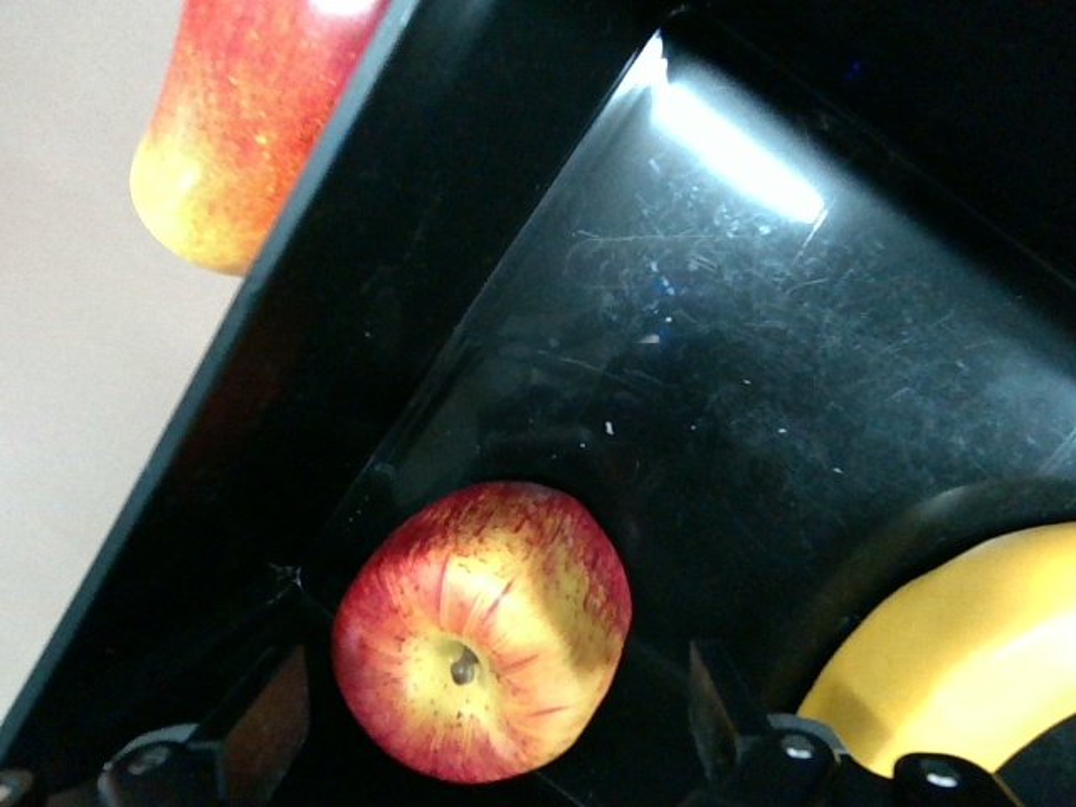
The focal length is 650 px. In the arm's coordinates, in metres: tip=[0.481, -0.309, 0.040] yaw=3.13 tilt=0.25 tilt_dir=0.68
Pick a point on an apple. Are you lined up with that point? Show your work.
Apple: at (483, 632)
Going straight down, the gripper lands at: (502, 657)
Offset right in the image ≈ 0.002 m
Offset up in the image ≈ 0.019 m
Image right, in the arm's axes = (cos(yaw), sin(yaw)) = (cos(3.13), sin(3.13)) = (-1.000, 0.012)
Image up, in the arm's axes = (-sin(yaw), cos(yaw)) = (-0.012, -1.000)
Move = offset right × image right + offset up × image up = 0.002 × (-1.000, 0.012) + 0.019 × (-0.012, -1.000) = (-0.002, -0.019) m
Goal = tip + move = (0.481, -0.309) + (-0.002, -0.019) = (0.479, -0.328) m
Distance to move = √((-0.002)² + (-0.019)²) = 0.019 m
Lined up (within 0.02 m)? 0.019 < 0.02, so yes
